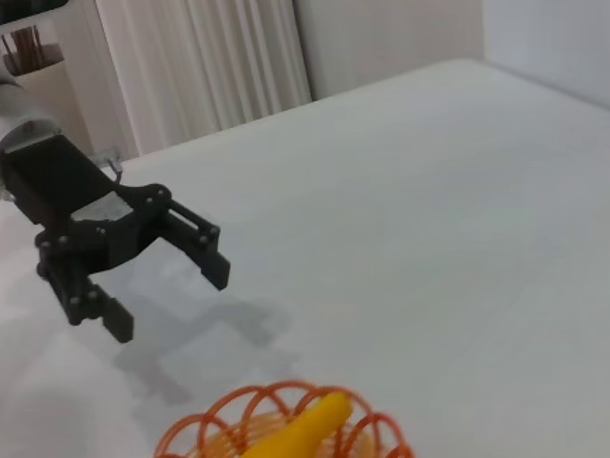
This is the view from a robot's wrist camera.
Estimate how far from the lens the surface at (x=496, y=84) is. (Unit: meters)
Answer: Close to 0.836 m.
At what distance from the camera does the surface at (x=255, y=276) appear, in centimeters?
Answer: About 59.4 cm from the camera.
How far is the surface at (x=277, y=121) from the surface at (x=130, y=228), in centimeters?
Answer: Just about 40.7 cm.
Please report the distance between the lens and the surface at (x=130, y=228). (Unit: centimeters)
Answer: 48.5 cm.
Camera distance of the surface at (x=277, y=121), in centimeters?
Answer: I'd say 87.0 cm.
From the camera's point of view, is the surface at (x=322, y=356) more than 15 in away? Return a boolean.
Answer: True
